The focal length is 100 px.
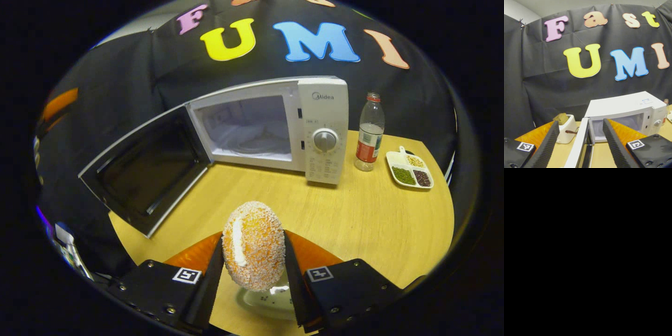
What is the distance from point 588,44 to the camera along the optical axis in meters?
0.851

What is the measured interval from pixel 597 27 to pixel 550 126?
1010mm

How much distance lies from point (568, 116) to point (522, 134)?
0.573 meters

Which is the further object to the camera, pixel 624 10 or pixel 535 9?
pixel 535 9

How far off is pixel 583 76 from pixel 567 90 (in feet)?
0.654

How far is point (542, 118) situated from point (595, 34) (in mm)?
1123

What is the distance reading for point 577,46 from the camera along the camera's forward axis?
85.8 centimetres

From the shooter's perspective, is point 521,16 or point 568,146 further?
point 521,16

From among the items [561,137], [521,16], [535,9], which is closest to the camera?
[561,137]

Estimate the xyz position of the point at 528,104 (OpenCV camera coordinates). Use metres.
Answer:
(-0.607, 0.257, 0.850)

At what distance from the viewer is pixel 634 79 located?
0.838m

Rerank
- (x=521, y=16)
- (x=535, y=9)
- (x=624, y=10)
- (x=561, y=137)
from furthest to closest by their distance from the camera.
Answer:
(x=535, y=9) → (x=521, y=16) → (x=624, y=10) → (x=561, y=137)

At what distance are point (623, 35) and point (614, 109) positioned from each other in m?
0.801

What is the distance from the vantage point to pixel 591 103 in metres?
0.673

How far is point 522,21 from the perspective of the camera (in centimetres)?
88.3

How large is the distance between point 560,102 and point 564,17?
1051 mm

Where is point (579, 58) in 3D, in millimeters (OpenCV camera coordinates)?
(-75, -271, 859)

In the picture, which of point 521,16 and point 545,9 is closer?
point 521,16

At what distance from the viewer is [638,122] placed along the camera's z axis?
49.9 cm

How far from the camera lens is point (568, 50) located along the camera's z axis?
2.787 feet

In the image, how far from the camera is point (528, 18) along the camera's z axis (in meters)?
1.426

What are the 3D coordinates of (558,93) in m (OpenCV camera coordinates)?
(-0.268, 0.097, 0.869)

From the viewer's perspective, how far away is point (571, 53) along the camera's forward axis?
2.790 ft
